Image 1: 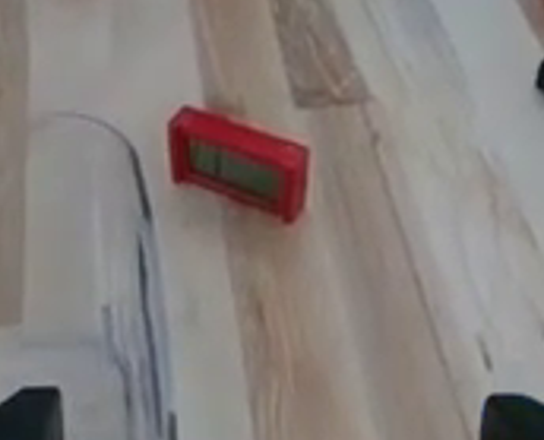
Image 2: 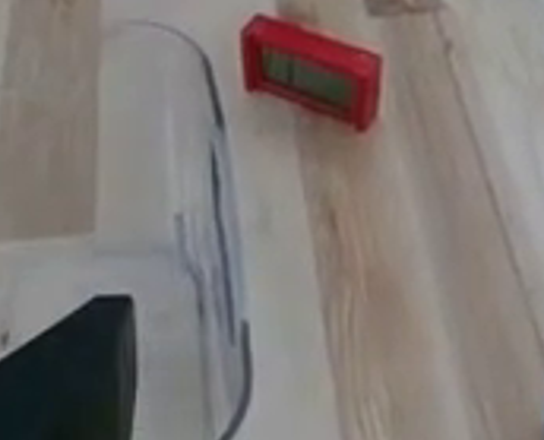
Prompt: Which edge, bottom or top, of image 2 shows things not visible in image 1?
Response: bottom

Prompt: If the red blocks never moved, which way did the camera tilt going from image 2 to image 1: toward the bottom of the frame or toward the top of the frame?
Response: toward the top of the frame

